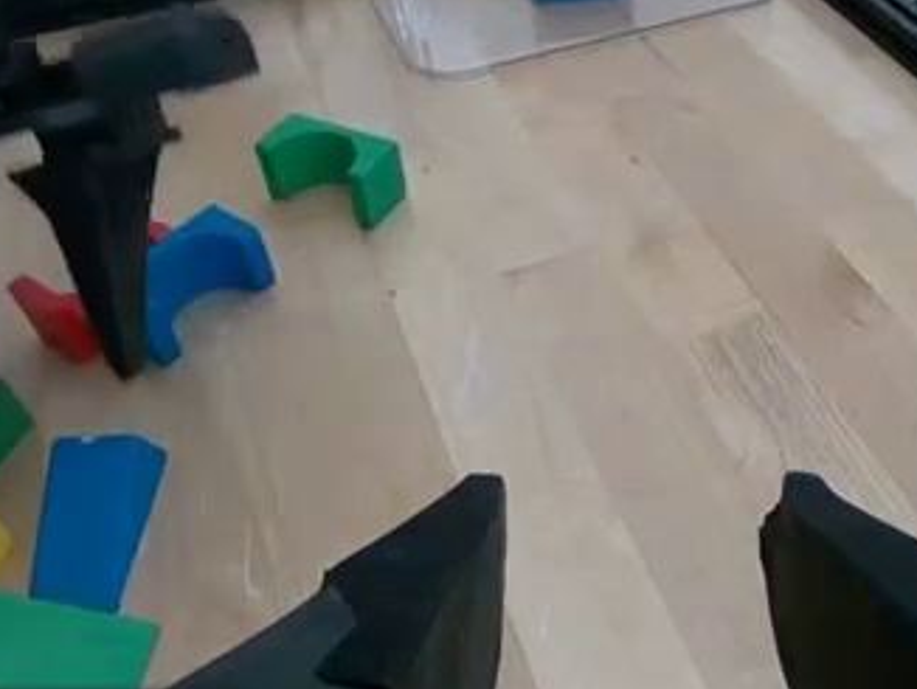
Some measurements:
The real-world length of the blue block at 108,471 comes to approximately 5.6 cm.
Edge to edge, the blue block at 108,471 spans 3.2 cm.
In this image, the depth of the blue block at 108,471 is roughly 30.6 cm.
